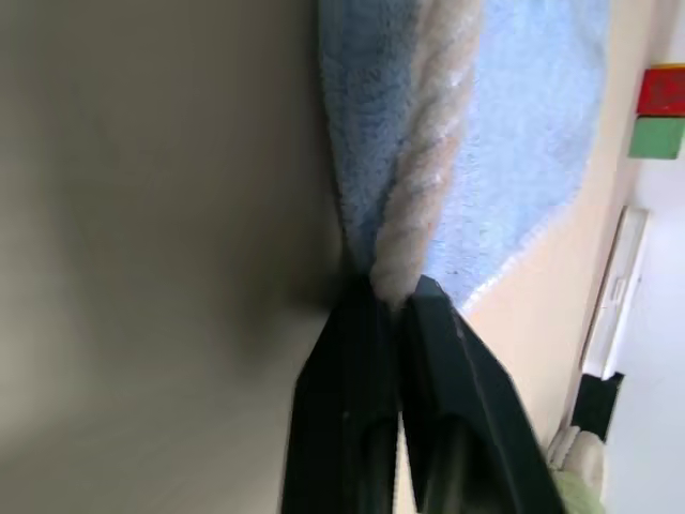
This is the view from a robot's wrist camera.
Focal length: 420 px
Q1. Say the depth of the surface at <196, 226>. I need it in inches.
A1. 2.6 inches

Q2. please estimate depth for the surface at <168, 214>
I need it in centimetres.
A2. 6.2 centimetres

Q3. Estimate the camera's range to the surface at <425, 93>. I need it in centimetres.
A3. 6.8 centimetres

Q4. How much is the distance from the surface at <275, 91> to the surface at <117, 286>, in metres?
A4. 0.038 metres

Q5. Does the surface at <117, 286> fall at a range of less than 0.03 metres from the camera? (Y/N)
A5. N

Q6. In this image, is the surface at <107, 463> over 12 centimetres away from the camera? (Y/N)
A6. N

